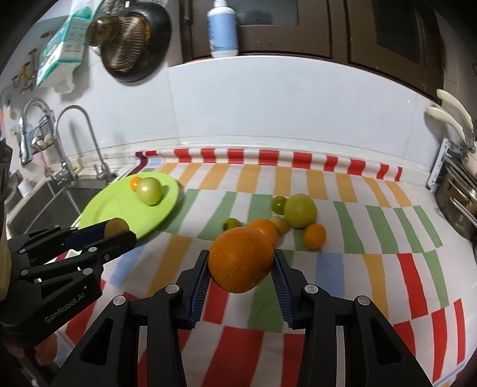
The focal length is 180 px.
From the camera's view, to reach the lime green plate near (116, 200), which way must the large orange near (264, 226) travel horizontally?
left
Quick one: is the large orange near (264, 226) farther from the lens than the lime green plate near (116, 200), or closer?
closer
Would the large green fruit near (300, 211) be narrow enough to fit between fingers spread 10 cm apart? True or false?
True.
